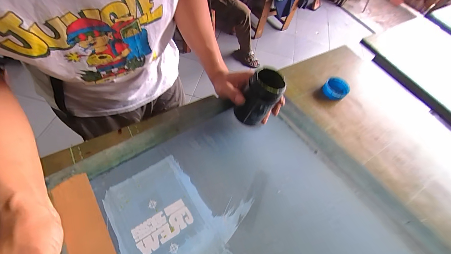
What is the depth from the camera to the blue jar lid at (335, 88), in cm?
51.8
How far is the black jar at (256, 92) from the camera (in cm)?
34.2
